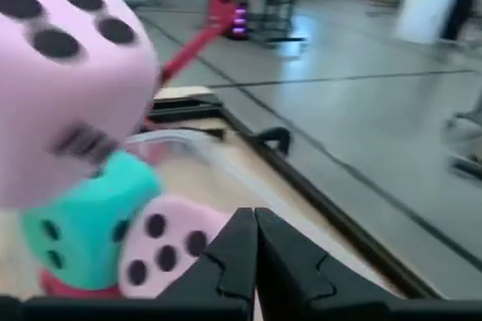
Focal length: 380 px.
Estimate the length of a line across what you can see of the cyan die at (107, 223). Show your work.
Real size ≈ 10.2 cm
Opposite edges: (44, 264), (160, 189)
Size in the image = √((160 - 44)² + (264 - 189)²) = 138 px
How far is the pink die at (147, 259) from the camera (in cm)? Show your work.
Real size ≈ 7.9 cm
Opposite edges: (122, 291), (195, 203)
Size in the image = √((195 - 122)² + (291 - 203)²) = 114 px
Depth = focal length · real size / size in the image = 380 · 7.9 / 114 = 26.3 cm
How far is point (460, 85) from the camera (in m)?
4.23
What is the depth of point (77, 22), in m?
0.15
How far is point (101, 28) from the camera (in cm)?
15.2
